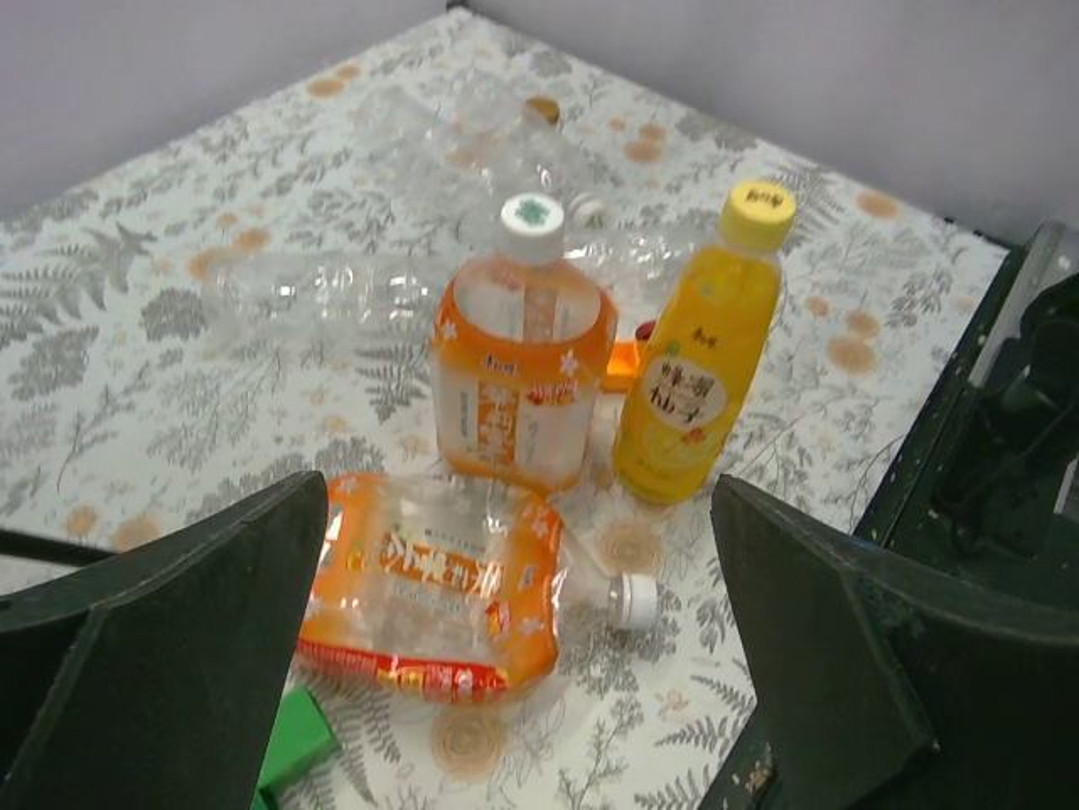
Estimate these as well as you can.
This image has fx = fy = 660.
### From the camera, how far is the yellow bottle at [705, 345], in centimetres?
32.6 centimetres.

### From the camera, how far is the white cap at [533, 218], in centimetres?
29.6 centimetres.

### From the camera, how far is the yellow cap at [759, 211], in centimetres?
28.0 centimetres.

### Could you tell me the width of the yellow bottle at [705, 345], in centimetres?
5.3 centimetres.

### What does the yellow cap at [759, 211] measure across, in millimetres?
29 millimetres.

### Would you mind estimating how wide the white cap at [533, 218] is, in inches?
1.1 inches.

